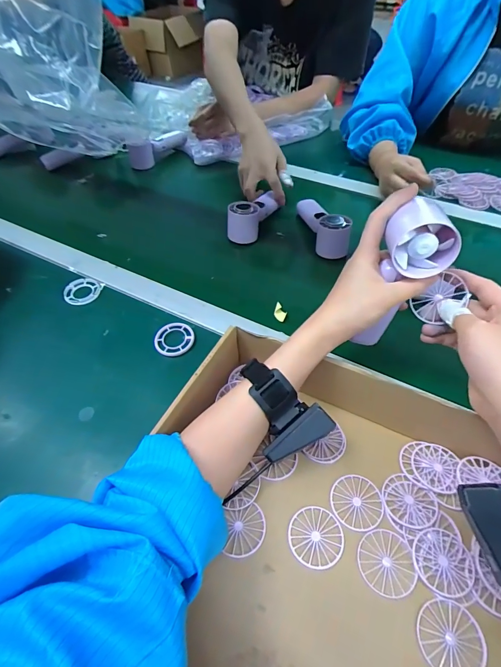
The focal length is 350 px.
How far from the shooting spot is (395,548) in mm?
316

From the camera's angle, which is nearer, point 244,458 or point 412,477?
point 244,458

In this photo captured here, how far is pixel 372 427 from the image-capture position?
0.400 m

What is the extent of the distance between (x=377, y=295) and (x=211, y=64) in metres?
0.748

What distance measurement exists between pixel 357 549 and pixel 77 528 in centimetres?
24.3

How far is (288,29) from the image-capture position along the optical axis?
924 millimetres

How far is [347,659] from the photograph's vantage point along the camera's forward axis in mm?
275

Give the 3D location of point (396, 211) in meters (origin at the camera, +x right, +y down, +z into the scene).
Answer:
(0.135, -0.113, 0.321)

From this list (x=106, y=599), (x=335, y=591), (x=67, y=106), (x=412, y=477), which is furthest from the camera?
(x=412, y=477)

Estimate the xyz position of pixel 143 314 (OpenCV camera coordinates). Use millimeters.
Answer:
(-165, -30, 538)

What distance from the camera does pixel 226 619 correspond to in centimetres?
28.5

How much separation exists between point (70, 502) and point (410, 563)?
28.8 cm

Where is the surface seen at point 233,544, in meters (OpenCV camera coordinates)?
(-0.016, 0.193, 0.317)

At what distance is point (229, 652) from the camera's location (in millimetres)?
272

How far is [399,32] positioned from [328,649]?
106.2 centimetres

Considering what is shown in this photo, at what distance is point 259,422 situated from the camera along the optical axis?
1.060 feet

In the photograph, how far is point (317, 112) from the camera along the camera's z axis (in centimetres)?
89.6

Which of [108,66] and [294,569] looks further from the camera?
[108,66]

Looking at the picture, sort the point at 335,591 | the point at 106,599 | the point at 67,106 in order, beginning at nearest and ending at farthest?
1. the point at 106,599
2. the point at 67,106
3. the point at 335,591

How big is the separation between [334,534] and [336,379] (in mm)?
169

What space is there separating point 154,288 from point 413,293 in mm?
378

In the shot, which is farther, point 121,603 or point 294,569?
point 294,569

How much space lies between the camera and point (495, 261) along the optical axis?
93.7cm
